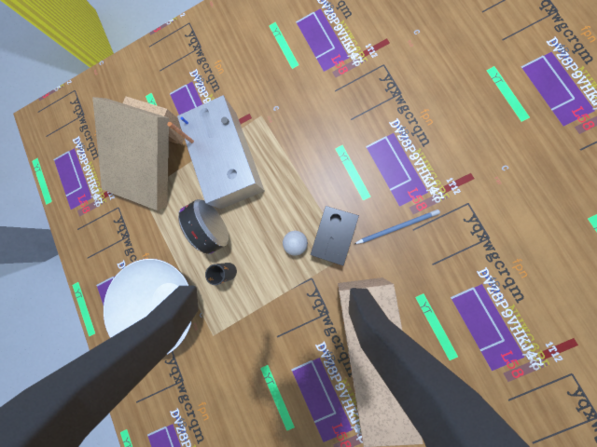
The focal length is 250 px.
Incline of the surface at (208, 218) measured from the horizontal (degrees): 90
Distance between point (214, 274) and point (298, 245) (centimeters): 14.9
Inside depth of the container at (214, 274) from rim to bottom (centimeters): 4.7
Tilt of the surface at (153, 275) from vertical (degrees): 44
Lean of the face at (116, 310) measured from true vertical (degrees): 37
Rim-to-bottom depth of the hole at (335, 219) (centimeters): 2.0
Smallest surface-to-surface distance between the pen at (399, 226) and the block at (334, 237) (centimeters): 0.7
